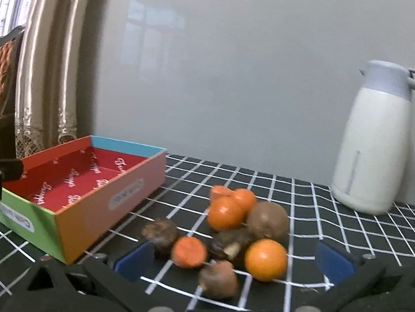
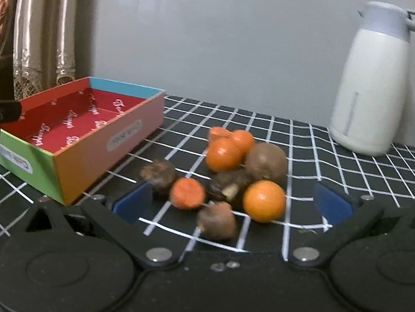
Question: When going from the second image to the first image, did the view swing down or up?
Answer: Up.

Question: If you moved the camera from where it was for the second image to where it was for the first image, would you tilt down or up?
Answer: Up.

